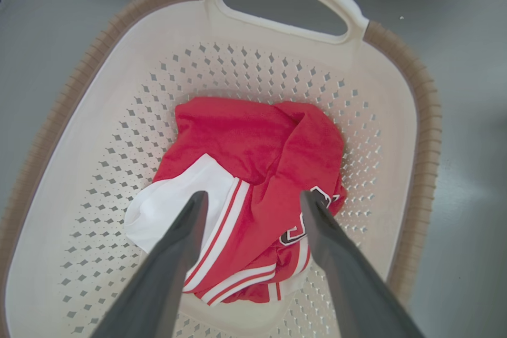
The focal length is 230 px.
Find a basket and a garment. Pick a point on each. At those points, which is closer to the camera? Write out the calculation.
Basket: at (157, 62), depth: about 20.4 cm
Garment: at (254, 153), depth: about 25.7 cm
Compare the depths: 20.4 < 25.7
Answer: basket
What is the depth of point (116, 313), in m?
0.057
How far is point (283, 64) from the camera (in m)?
0.200
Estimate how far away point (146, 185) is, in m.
0.265
